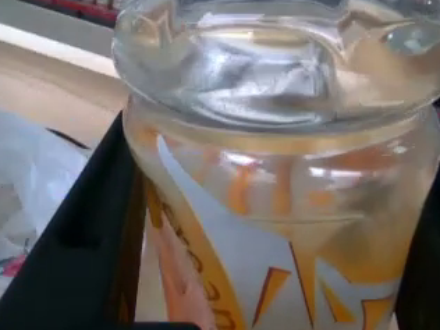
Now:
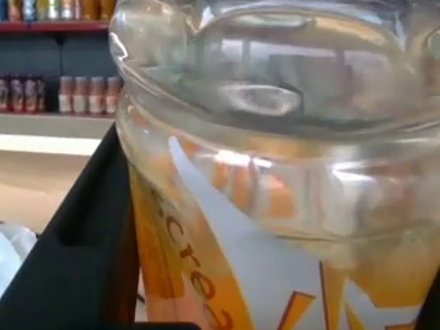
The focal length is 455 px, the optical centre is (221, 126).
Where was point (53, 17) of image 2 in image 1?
out of view
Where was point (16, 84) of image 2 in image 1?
out of view
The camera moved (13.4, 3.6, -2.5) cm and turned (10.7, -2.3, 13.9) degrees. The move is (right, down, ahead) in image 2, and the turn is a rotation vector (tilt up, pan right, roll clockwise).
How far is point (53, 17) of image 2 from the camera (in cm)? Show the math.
In image 1: out of view, so can't triangulate
Estimated depth ≈ 187.8 cm
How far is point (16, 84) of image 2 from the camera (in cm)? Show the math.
In image 1: out of view, so can't triangulate
Estimated depth ≈ 190.6 cm
